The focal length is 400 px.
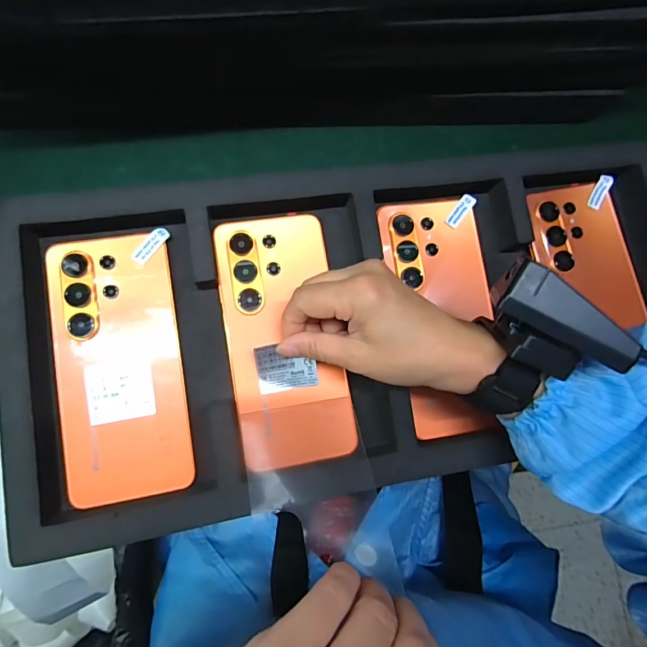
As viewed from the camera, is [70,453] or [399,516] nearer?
[70,453]

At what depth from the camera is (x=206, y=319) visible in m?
0.270

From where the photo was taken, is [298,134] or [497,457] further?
[298,134]

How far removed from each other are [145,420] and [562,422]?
24.7 centimetres

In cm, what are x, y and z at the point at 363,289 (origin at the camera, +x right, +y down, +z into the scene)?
(2.1, -1.9, 21.9)

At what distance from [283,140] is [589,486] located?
1.006 ft

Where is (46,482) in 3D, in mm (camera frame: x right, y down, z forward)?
(-166, 95, 230)

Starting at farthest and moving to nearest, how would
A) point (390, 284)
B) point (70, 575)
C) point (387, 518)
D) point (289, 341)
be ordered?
point (387, 518)
point (70, 575)
point (289, 341)
point (390, 284)

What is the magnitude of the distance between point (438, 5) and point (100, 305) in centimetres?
27.2

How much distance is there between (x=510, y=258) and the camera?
0.319 meters

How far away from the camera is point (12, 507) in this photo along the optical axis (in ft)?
0.732

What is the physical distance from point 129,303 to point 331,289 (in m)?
0.139

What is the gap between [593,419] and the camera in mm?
217

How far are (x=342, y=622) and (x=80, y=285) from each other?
9.45 inches

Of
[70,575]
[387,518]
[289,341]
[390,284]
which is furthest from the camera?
[387,518]

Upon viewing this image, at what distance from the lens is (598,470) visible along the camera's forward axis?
0.232 meters

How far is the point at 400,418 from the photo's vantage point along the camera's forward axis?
0.881ft

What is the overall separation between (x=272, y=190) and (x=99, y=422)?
0.192 meters

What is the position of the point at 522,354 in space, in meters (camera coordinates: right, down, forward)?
(0.103, 0.016, 0.213)

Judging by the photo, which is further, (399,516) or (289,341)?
(399,516)

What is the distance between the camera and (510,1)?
0.751 feet

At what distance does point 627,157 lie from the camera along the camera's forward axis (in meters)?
0.324

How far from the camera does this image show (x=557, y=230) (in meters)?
0.314
